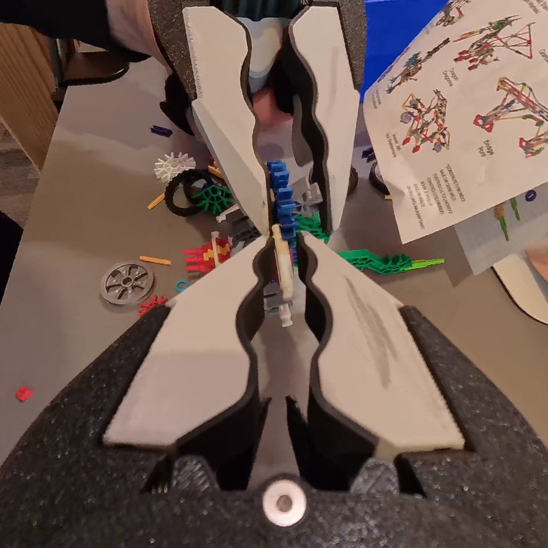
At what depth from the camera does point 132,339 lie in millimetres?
86

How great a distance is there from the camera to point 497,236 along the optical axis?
22.5 cm

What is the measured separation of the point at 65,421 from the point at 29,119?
3.024ft

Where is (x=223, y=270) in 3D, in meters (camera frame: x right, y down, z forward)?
(-0.015, -0.001, 0.110)

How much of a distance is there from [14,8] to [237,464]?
1.146ft

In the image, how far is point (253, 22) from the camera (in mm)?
175

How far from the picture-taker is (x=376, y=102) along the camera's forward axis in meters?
0.24

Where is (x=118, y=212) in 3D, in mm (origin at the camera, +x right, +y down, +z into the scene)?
(-132, -53, 315)

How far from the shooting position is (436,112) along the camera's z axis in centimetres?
20.5

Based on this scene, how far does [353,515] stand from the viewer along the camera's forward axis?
0.05 meters

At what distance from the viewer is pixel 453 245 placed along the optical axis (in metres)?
0.29

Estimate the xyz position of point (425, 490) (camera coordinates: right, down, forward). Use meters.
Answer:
(0.024, 0.035, 0.056)

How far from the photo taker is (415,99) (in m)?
0.22

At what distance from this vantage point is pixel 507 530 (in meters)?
0.05
